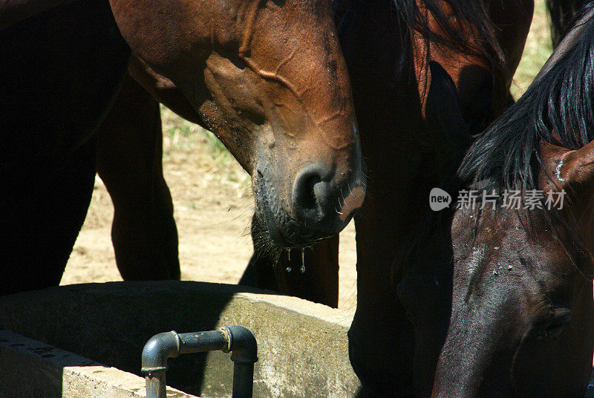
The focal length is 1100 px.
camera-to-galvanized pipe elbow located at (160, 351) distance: 4.2ft
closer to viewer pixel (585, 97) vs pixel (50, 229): pixel (585, 97)
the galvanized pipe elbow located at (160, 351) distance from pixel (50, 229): 1.8ft
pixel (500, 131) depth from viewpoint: 4.4ft
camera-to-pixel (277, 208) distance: 4.2ft
